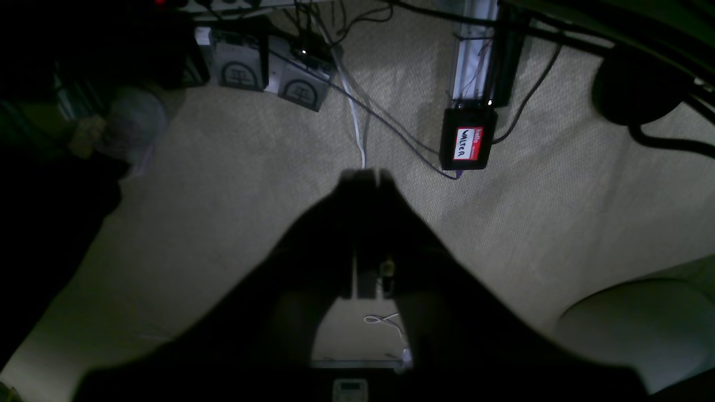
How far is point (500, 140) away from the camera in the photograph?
69.5cm

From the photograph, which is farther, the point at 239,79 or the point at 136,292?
the point at 136,292

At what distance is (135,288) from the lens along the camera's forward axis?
110.6 centimetres

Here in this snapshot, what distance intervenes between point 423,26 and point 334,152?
327 mm

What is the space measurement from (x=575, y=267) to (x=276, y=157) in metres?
0.94

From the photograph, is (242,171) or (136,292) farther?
(136,292)

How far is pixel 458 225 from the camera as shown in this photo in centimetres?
86.4

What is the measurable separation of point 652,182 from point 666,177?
29mm

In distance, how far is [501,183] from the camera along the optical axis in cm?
76.7

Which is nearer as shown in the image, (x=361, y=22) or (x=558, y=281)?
(x=361, y=22)

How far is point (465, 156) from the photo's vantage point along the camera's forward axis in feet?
2.21

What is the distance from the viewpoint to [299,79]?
619 mm

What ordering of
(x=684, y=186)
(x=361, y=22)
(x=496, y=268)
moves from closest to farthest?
(x=361, y=22) → (x=684, y=186) → (x=496, y=268)

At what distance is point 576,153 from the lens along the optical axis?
69.9cm

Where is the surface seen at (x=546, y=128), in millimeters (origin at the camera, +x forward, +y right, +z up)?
(669, 405, 168)

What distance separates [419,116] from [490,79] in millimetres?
157

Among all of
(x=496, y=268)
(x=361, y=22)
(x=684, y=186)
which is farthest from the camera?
(x=496, y=268)

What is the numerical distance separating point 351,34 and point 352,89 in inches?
4.14

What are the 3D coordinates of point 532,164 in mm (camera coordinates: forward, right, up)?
(726, 406, 96)

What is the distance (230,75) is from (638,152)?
909 mm

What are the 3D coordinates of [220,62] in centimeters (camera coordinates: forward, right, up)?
(59.4, -28.0, 28.0)

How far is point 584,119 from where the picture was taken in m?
0.65

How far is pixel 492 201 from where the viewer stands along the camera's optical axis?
31.65 inches
